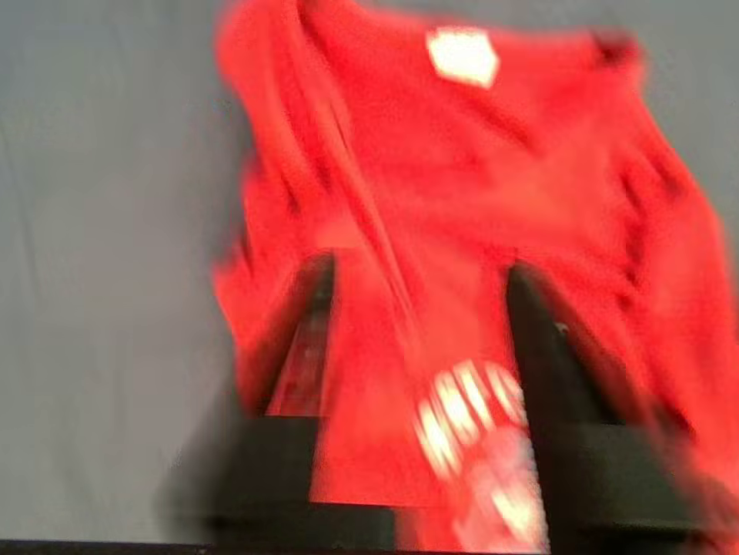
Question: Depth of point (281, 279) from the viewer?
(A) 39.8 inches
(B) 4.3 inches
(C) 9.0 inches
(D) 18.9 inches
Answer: (C)

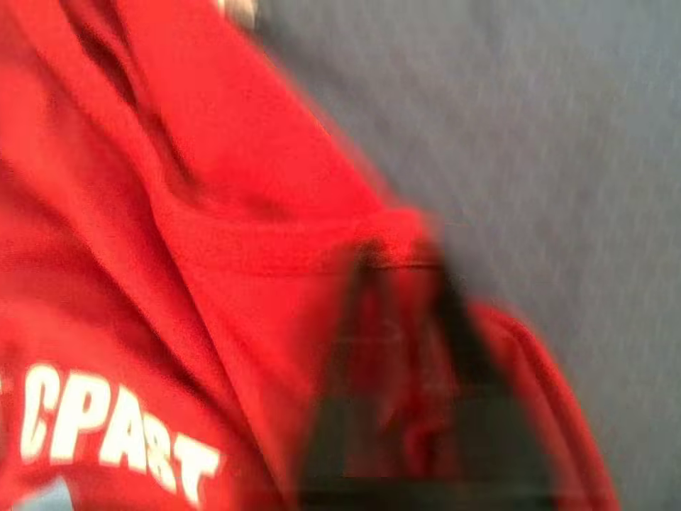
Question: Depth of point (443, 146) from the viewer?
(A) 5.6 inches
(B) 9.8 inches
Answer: (A)

